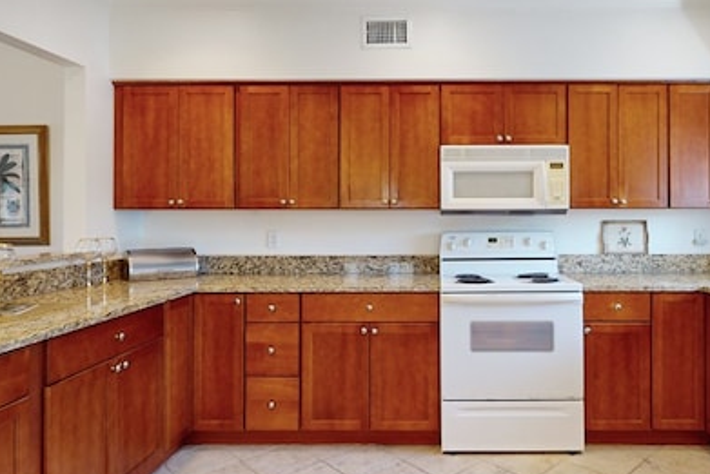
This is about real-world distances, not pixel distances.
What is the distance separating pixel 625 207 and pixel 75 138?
339 cm

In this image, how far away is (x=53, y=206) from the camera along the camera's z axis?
148 inches

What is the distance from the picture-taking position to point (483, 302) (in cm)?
264

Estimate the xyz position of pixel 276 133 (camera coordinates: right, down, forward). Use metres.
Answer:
(-0.47, -0.67, 3.14)

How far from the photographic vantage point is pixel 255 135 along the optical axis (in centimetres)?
316

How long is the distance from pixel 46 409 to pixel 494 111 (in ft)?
8.50

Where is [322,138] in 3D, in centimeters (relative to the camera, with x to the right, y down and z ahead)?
(-19, -64, 310)

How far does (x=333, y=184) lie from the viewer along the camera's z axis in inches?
122

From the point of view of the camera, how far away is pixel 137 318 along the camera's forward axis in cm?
254

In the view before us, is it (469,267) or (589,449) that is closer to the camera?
(589,449)

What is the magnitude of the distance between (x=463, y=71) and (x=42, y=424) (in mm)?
2618

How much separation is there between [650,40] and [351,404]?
285 cm

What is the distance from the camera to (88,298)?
2.68 m

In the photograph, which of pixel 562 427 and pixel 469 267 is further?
pixel 469 267

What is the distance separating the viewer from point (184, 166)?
3249mm

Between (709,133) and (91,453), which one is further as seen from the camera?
(709,133)

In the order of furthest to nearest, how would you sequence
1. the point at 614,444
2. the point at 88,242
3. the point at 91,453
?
the point at 88,242
the point at 614,444
the point at 91,453

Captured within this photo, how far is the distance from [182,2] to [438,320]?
8.33ft

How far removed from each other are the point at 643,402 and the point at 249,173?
2.71 meters

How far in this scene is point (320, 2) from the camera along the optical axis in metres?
3.00

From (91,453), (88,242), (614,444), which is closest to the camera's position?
(91,453)

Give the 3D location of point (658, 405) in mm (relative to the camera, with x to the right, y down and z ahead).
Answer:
(1721, 952, 2594)

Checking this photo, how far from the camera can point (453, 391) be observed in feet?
8.87
